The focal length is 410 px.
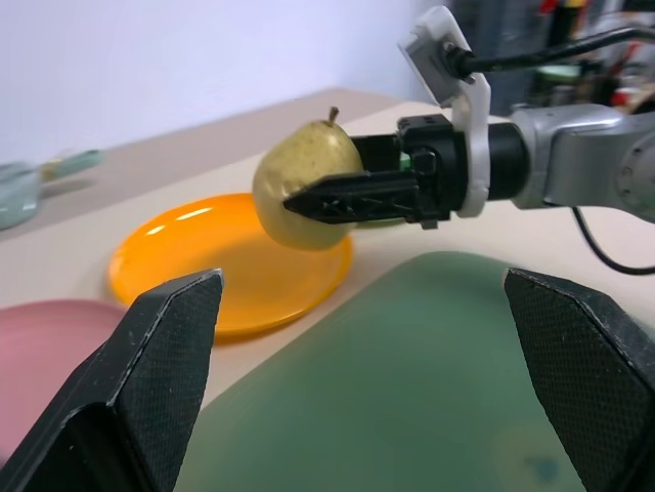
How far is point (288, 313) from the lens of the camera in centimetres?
28.7

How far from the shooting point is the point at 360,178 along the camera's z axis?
0.751 feet

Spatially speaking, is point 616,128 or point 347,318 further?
point 347,318

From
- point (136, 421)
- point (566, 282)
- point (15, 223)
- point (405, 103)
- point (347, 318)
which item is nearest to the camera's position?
point (136, 421)

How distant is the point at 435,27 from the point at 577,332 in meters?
0.177

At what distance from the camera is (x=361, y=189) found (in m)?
0.226

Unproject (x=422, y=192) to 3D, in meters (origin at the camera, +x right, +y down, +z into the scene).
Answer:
(0.053, -0.031, 0.227)

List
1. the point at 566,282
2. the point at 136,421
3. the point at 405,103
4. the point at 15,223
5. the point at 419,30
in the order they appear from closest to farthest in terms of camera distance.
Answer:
the point at 136,421
the point at 566,282
the point at 419,30
the point at 15,223
the point at 405,103

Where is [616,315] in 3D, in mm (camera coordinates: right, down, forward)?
(50, 12, 70)

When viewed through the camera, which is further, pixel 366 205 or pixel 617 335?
pixel 366 205

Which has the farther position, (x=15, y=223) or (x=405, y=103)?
(x=405, y=103)

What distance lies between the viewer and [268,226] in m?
0.268

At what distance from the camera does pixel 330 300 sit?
1.026 ft

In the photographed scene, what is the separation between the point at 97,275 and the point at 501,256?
1.144 ft

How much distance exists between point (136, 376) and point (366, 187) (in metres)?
0.181

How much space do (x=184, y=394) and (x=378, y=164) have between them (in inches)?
8.92

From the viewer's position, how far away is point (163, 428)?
0.067 meters

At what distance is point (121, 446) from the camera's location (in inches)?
2.28

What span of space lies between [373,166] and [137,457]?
0.791ft

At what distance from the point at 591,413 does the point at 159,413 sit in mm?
73

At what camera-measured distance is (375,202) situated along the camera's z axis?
22.8 centimetres

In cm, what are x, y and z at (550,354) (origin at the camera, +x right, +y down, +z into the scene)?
(4.5, 2.2, 8.1)

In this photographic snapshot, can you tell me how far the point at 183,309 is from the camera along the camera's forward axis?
78mm
